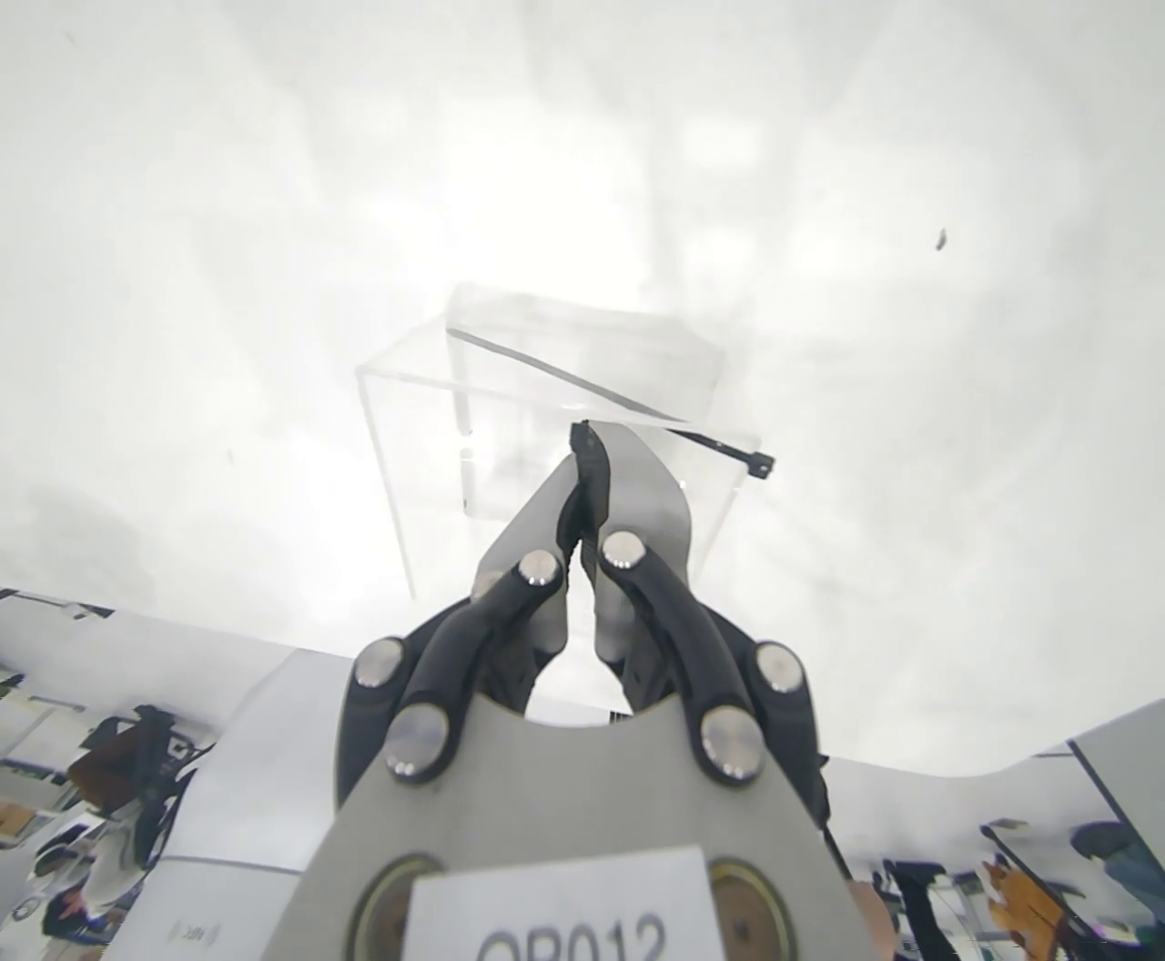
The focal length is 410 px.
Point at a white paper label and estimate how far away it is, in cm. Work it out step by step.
Location: (644, 905)
Edges: (410, 904), (712, 904)
Span in the image = 712 - 410 = 302 px
Physical span ~ 3.2 cm
Depth = focal length * physical span / span in the image = 410 * 3.2 / 302 = 4.3 cm
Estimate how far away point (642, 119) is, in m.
0.089
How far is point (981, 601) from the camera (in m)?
0.162
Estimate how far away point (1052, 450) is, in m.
0.120
